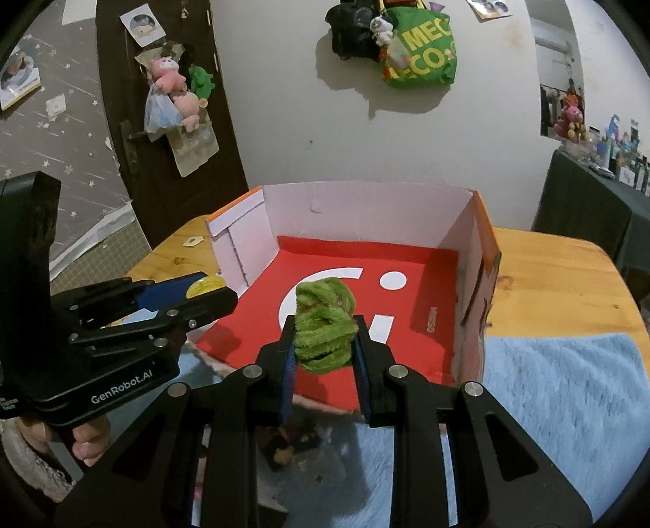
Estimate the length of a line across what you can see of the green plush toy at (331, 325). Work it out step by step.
Physical size ≈ 2.7 cm
Edges: (295, 325), (357, 325)
Apparent size = 357 - 295 = 62 px
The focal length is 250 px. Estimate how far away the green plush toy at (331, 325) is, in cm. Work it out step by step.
Distance = focal length × physical size / apparent size = 250 × 2.7 / 62 = 10.9 cm
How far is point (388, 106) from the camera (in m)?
1.013
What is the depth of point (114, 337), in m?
0.083
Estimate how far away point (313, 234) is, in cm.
34.9
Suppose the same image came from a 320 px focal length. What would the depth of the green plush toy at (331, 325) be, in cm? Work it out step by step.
Distance = focal length × physical size / apparent size = 320 × 2.7 / 62 = 13.9 cm
